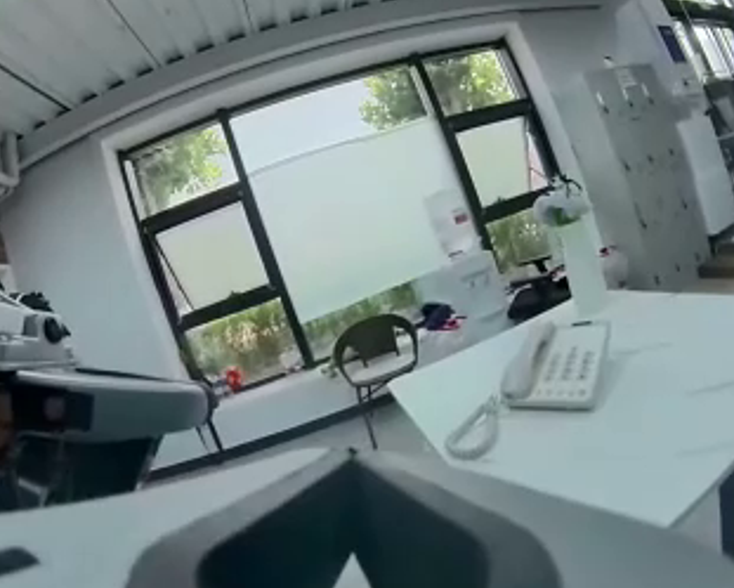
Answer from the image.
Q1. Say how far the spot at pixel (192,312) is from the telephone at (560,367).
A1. Roughly 2.73 metres

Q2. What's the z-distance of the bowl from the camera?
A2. I don't see any bowl in this image.

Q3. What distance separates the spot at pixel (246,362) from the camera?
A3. Roughly 2.77 metres

